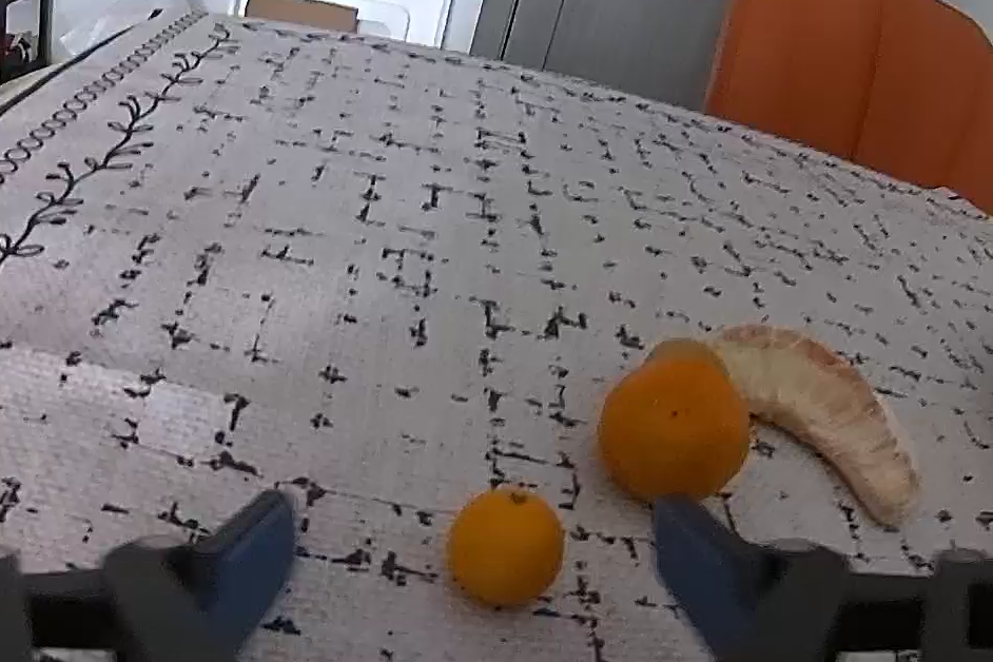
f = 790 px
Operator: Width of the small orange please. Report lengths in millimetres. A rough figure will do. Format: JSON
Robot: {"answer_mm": 24}
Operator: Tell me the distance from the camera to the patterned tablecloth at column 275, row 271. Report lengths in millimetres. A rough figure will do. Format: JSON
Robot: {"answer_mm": 236}
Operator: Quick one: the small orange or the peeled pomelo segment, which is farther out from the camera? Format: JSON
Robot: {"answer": "peeled pomelo segment"}
